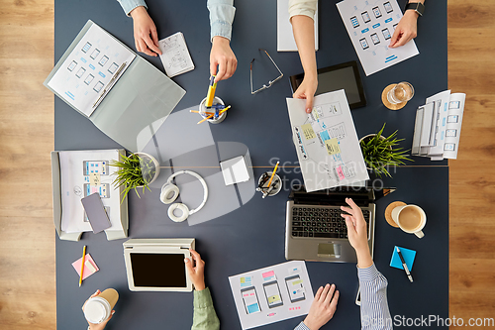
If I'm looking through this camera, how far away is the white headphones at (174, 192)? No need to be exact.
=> 1.10 m.
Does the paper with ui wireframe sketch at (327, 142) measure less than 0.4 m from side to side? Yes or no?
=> Yes.
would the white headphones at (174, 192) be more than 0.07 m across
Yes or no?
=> Yes.
